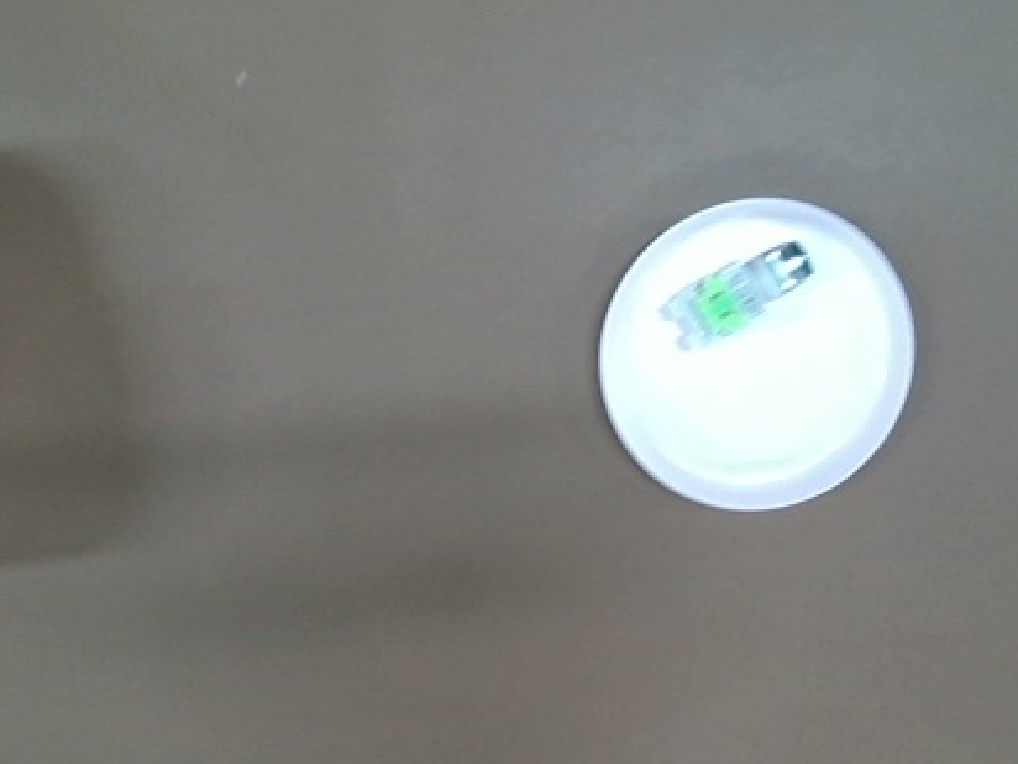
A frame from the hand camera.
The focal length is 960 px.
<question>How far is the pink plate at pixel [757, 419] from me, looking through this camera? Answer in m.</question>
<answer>Roughly 0.592m from the viewpoint.</answer>
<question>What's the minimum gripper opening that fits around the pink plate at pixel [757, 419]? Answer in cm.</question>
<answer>I'd estimate 18.9cm.</answer>
